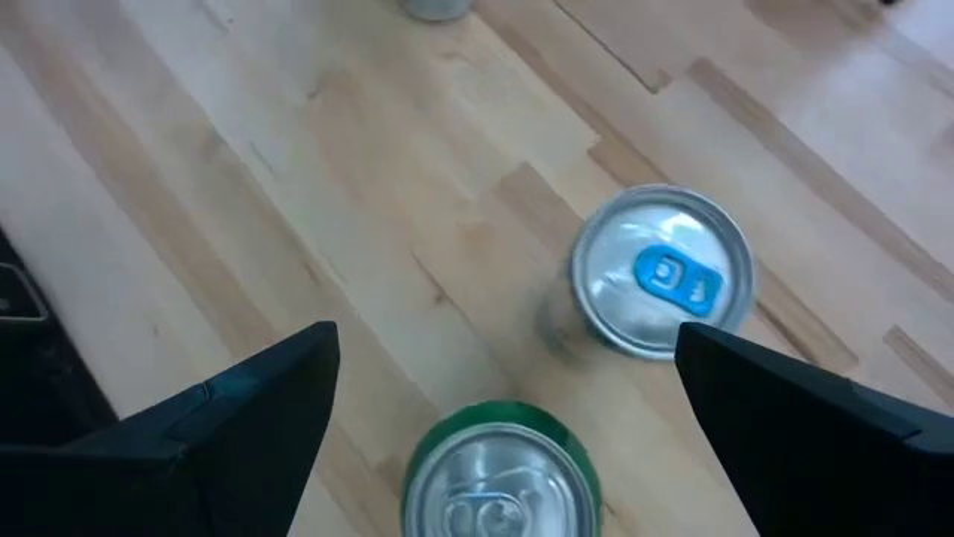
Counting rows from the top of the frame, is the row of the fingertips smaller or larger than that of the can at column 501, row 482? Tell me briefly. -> The row number is smaller for the fingertips.
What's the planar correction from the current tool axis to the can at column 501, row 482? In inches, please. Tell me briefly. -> The gripper should go 0.1 in left and 2.2 in down.
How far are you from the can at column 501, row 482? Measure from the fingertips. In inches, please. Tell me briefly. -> The gap is 2.3 in.
